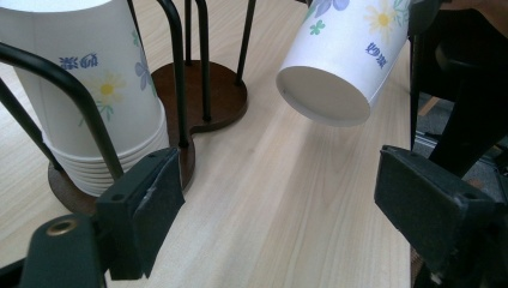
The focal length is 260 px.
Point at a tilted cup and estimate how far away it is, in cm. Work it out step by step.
Location: (348, 57)
Opposite edges: (298, 30), (388, 73)
Size in pixels = √((388 − 298)² + (73 − 30)²) = 100 px
Real size ≈ 5.0 cm
Depth = focal length × real size ÷ size in pixels = 260 × 5.0 ÷ 100 = 13.0 cm
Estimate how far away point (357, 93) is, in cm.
12.2
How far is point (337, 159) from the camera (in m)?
0.25
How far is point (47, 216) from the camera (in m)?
0.18
